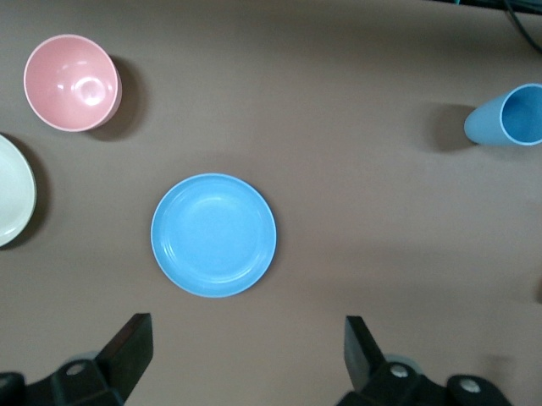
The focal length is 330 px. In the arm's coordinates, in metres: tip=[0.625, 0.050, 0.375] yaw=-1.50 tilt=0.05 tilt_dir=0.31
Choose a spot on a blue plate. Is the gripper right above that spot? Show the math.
Blue plate: at (213, 230)
Spot straight below the gripper: (267, 227)
Gap right in the picture ≈ -0.089 m
Gap up in the picture ≈ -0.006 m
Picture right, in the arm's axes = (cos(yaw), sin(yaw)) = (cos(-1.50), sin(-1.50)) = (0.071, -0.997)
Picture up, in the arm's axes = (-sin(yaw), cos(yaw)) = (0.997, 0.071)
Move = gap right × picture right + gap up × picture up = -0.089 × (0.071, -0.997) + (-0.006) × (0.997, 0.071) = (-0.012, 0.088) m
New position = tip + move = (0.625, 0.050) + (-0.012, 0.088) = (0.613, 0.138) m
Distance to move = √((-0.012)² + 0.088²) = 0.089 m
Lined up (within 0.02 m)? 0.089 ≥ 0.02, so no
